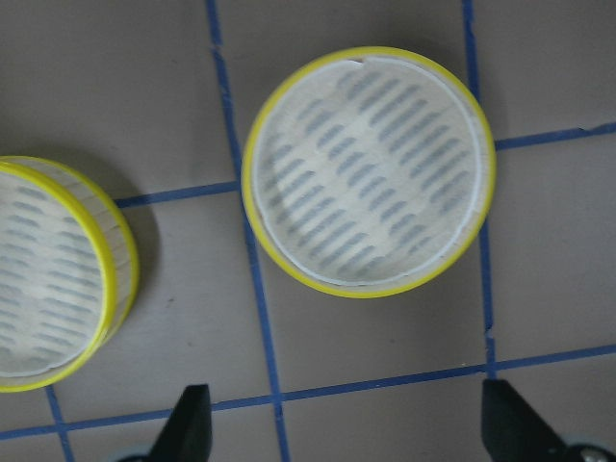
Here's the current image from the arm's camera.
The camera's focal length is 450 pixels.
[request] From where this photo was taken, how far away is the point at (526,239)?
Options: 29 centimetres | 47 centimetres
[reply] 47 centimetres
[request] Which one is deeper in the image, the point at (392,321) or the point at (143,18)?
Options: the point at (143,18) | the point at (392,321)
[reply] the point at (392,321)
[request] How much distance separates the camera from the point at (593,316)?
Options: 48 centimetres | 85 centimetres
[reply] 48 centimetres
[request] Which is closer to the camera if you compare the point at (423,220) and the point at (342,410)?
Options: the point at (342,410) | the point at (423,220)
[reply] the point at (423,220)
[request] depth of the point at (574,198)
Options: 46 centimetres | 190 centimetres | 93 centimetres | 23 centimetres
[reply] 46 centimetres
